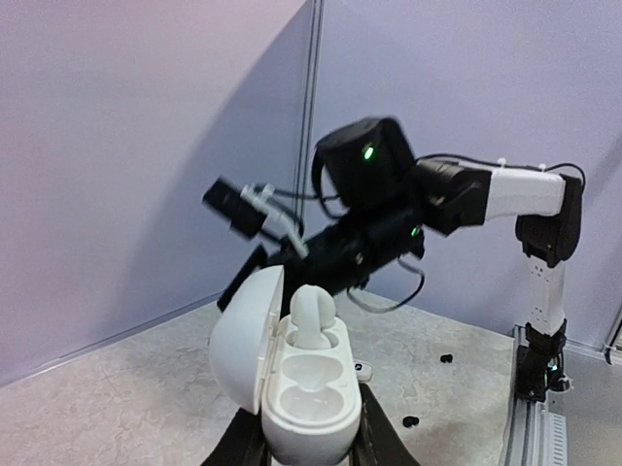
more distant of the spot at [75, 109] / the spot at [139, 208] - The spot at [139, 208].
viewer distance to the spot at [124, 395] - 17 inches.
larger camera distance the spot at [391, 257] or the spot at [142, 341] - The spot at [142, 341].
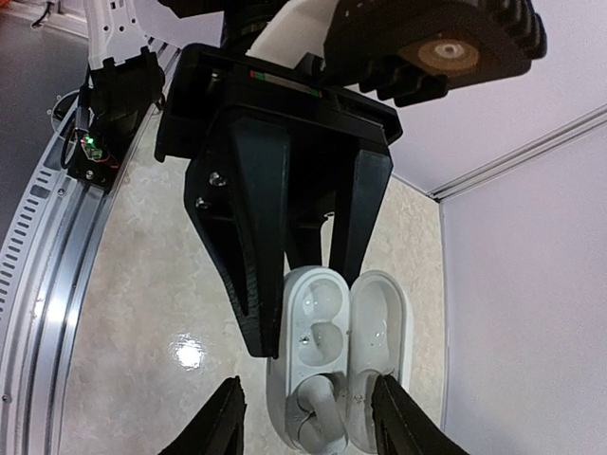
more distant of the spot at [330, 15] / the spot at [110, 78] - The spot at [110, 78].
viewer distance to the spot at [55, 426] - 10 inches.
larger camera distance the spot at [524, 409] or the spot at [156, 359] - The spot at [524, 409].
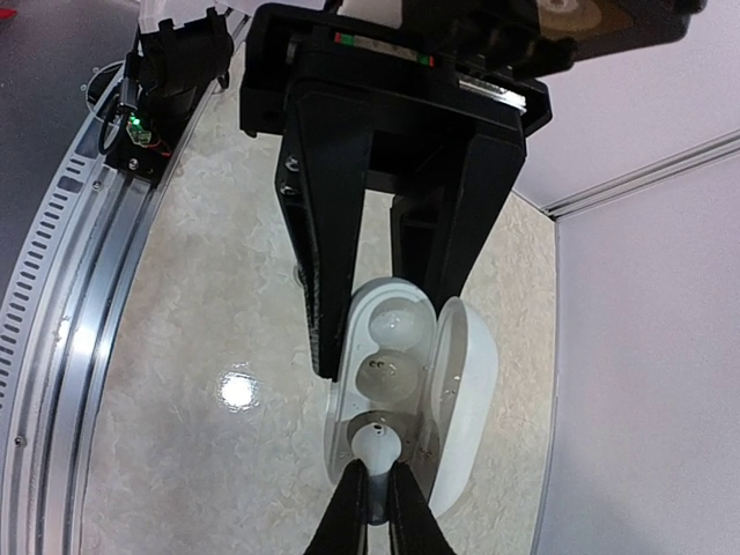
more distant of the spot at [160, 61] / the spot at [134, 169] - The spot at [134, 169].
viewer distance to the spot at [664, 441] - 19 inches.
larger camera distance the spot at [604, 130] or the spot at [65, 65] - The spot at [604, 130].
